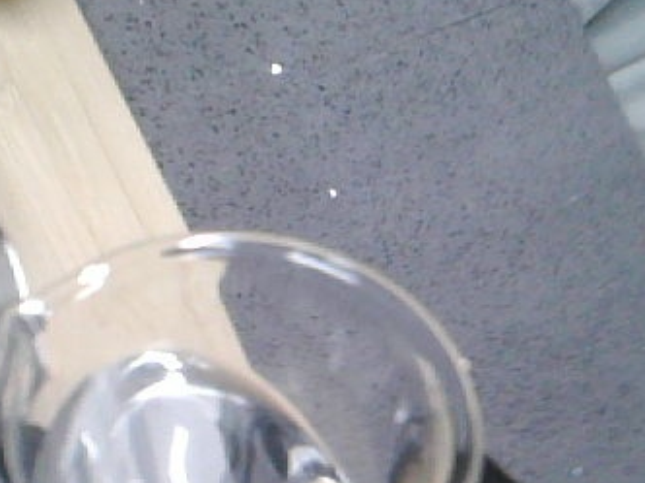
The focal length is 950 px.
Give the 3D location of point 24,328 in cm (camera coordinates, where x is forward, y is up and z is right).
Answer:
(11.2, -1.1, -3.6)

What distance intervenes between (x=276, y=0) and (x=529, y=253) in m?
0.174

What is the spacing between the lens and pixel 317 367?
12.4cm

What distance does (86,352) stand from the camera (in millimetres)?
117

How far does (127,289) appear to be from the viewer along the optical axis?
0.383ft

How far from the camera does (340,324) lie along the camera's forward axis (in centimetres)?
11.7

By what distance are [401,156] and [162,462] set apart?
0.322 m

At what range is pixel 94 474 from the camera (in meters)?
0.120

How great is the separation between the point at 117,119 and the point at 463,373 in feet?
0.795

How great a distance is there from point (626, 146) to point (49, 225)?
36.2 centimetres

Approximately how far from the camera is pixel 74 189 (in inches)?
12.03

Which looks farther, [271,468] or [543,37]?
[543,37]

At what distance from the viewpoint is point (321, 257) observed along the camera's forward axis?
0.374ft

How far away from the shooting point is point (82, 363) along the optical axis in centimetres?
11.7

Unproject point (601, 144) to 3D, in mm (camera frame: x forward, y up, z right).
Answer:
(535, 53, 150)

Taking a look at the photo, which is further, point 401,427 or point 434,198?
point 434,198

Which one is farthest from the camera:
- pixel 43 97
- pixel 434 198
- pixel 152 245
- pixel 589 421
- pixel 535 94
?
pixel 535 94

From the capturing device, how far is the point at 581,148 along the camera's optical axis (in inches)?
20.61

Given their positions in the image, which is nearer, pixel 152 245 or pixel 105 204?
pixel 152 245

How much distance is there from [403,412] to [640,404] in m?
0.415

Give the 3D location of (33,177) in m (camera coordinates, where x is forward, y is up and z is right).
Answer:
(0.298, 0.021, -0.092)

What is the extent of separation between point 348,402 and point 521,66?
0.413 metres

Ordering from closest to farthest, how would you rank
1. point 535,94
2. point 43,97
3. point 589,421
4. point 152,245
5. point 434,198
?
point 152,245 → point 43,97 → point 434,198 → point 589,421 → point 535,94
